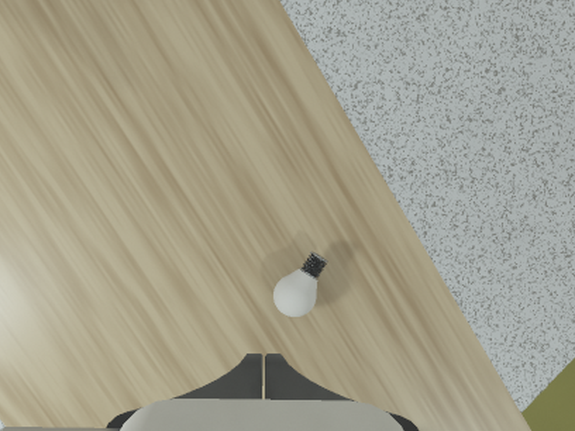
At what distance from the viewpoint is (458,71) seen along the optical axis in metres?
0.291

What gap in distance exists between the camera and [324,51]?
28.9 cm

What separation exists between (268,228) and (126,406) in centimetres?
14.1

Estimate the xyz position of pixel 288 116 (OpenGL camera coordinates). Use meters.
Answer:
(0.000, 0.055, -0.290)

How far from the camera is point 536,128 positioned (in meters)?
0.293

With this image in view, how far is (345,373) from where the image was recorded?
0.982ft

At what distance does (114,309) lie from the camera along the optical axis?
295 millimetres

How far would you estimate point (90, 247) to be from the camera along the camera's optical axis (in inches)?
11.52

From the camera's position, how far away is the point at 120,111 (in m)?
0.289

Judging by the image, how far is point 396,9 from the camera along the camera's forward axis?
0.946ft

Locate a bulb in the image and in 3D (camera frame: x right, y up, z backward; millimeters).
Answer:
(299, 288), at (6, -40, -273)

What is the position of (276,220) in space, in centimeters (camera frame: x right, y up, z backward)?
(-0.7, -0.3, -29.3)
